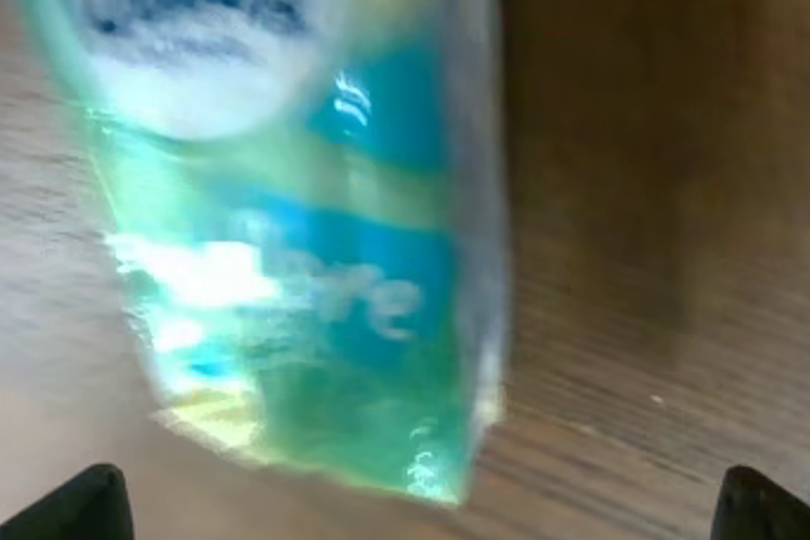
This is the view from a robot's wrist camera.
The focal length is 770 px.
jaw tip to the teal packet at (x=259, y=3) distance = 6 cm
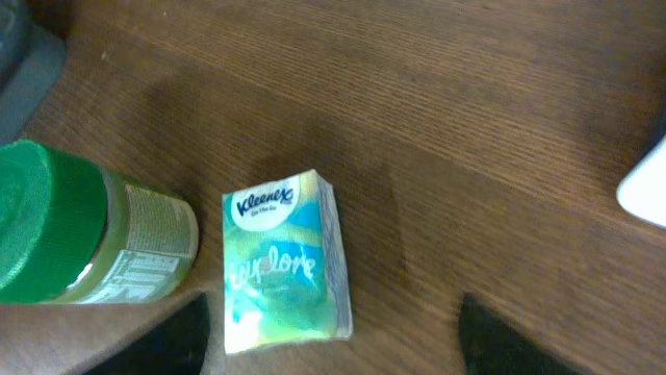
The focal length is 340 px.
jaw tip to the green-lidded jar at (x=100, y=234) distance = 11 cm
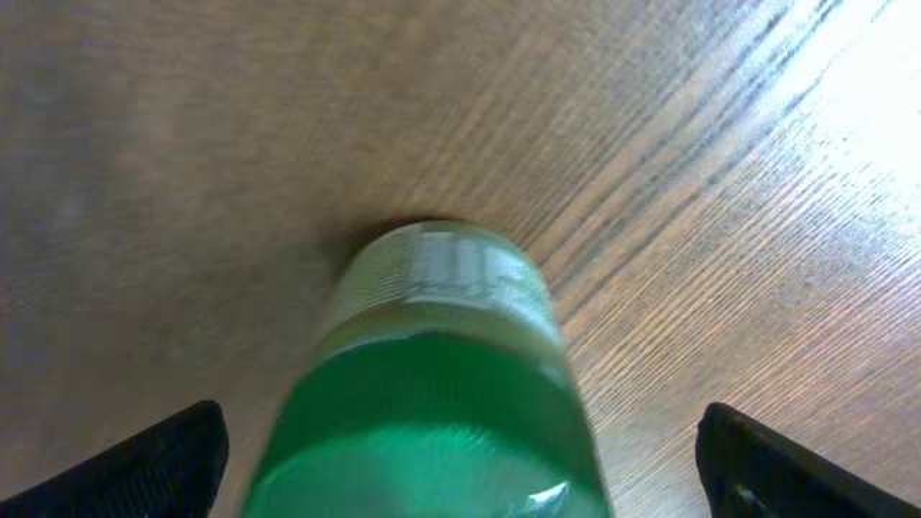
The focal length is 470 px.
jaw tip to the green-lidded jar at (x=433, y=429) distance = 3 cm
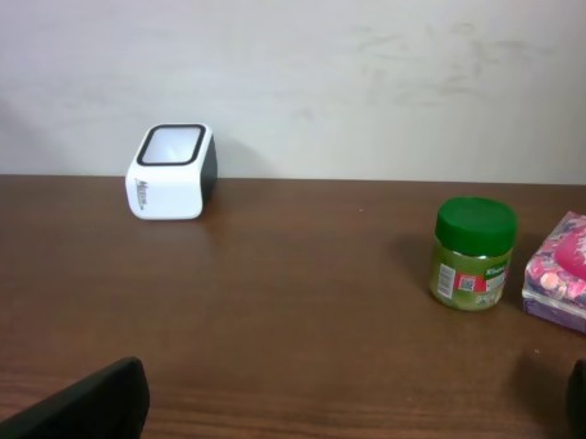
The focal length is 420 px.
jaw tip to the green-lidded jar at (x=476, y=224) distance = 26 cm
